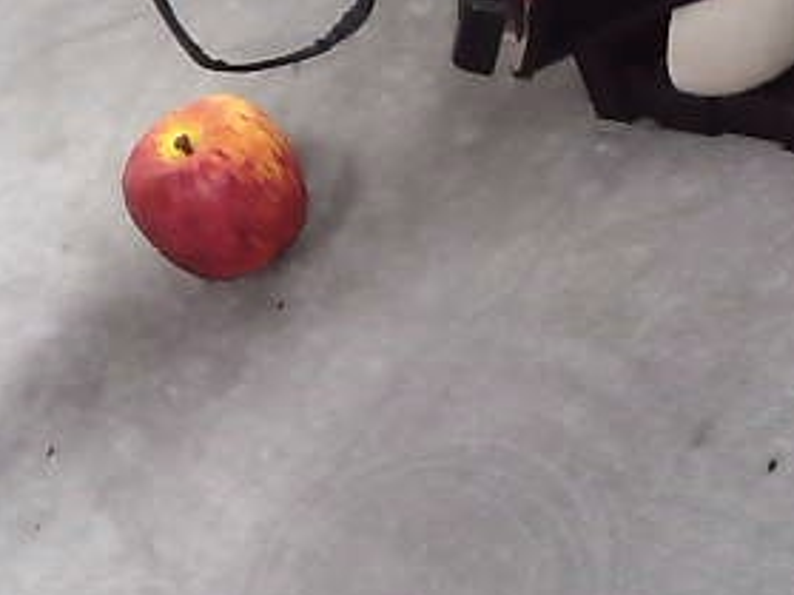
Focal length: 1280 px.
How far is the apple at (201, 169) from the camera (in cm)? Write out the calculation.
Physical size ≈ 7.4 cm
Edge pixels: (162, 119), (272, 257)
Size in pixels = √((272 − 162)² + (257 − 119)²) = 176 px
Distance = focal length × physical size / size in pixels = 1280 × 7.4 / 176 = 53.8 cm
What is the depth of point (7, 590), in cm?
54.0
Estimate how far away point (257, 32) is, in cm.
64.6
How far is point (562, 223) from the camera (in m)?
0.491
